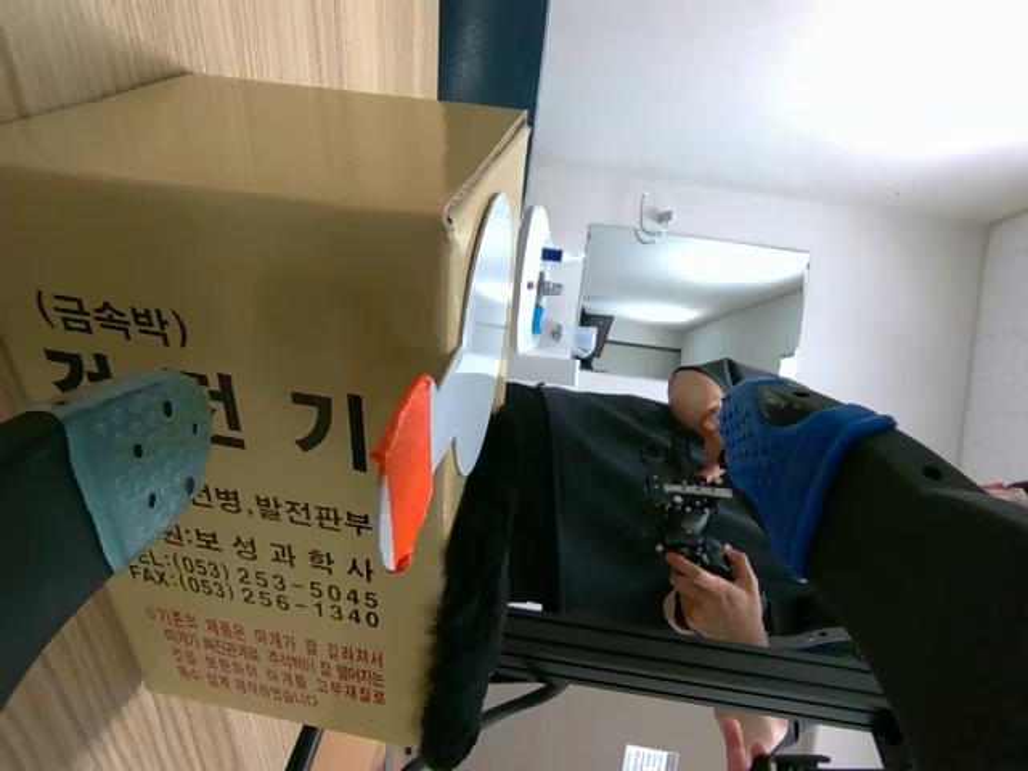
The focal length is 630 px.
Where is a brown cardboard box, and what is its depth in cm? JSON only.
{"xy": [265, 240], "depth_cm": 11.1}
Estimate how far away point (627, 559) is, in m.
0.998
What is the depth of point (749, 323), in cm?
306.5
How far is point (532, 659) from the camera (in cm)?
81.4
